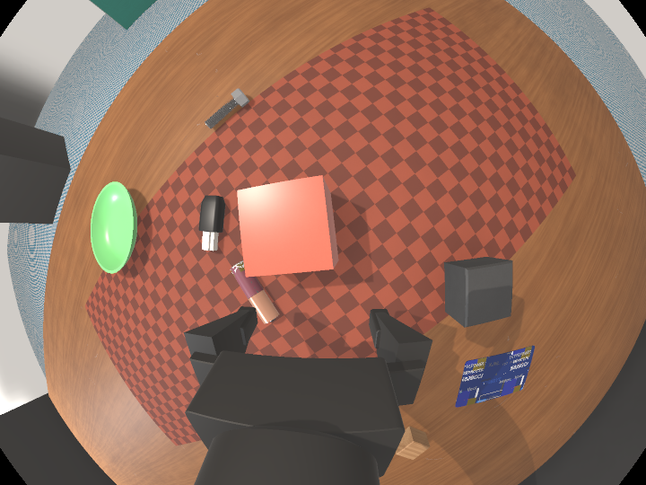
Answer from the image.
The bowl at (113, 227) lies at a distance from the bolt at (226, 110) of about 19 cm.
The depth of pixel (462, 207) is 16 cm.
Looking through the camera, the bowl at (113, 227) is about 20 cm away.
Comparing the block at (478, 290) and the plug at (212, 221), the smaller distance from the camera belongs to the block.
The distance from the camera to pixel (137, 290) exceeds that to the bolt at (226, 110) by 3 cm.
Of the card at (494, 376) and the cube at (287, 227), the one nearer the lens is the cube.
By my estimate, pixel (475, 255) is 16 cm from the camera.
